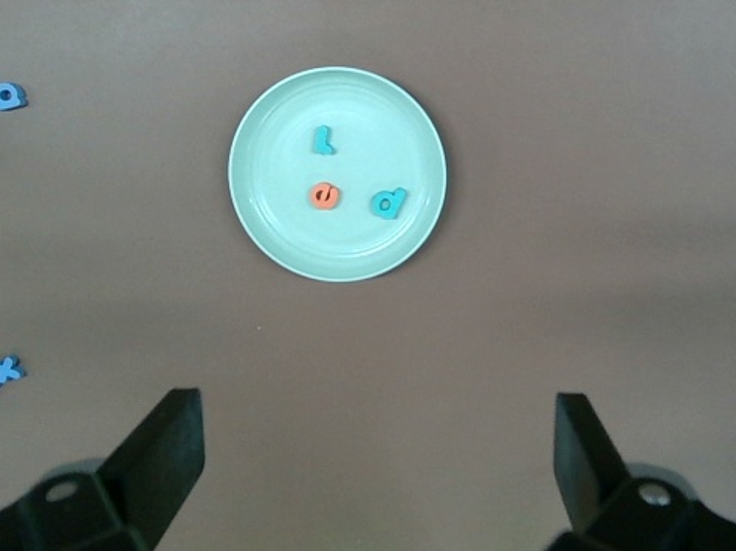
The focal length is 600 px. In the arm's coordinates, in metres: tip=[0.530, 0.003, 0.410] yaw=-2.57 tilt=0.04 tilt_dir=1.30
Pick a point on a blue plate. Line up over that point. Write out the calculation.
Blue plate: at (343, 127)
Where the gripper would land: (421, 189)
Error right in the picture ≈ -0.073 m
Error up in the picture ≈ 0.059 m
Picture right, in the arm's axes = (cos(yaw), sin(yaw)) = (cos(-2.57), sin(-2.57)) = (-0.841, -0.541)
Picture up, in the arm's axes = (-sin(yaw), cos(yaw)) = (0.541, -0.841)
Move = error right × picture right + error up × picture up = -0.073 × (-0.841, -0.541) + 0.059 × (0.541, -0.841) = (0.093, -0.010) m
New position = tip + move = (0.530, 0.003) + (0.093, -0.010) = (0.623, -0.007) m
Length of the move = √(0.093² + (-0.010)²) = 0.094 m
Lined up before the move (within 0.02 m)? 0.094 ≥ 0.02, so no
